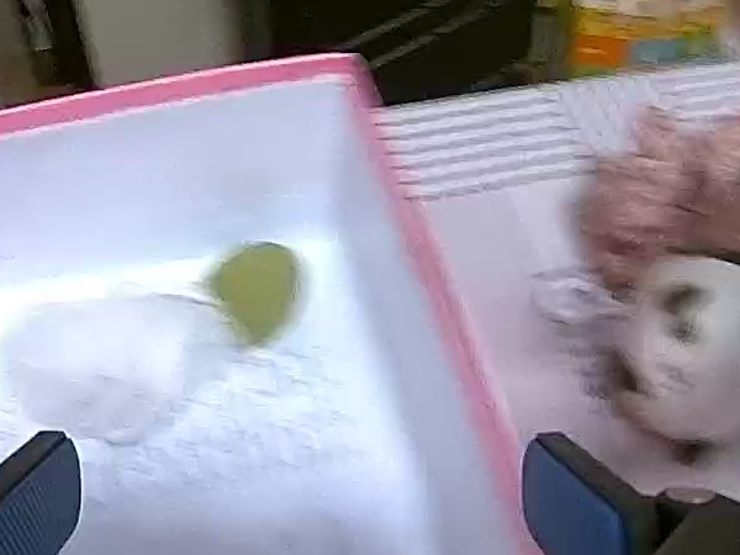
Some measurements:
Before I do anything, I need to know how wide the green sponge is. A rough figure will do.

4 centimeters

For my depth test, please say which of the green sponge and the white panda plush is the farther object.

the green sponge

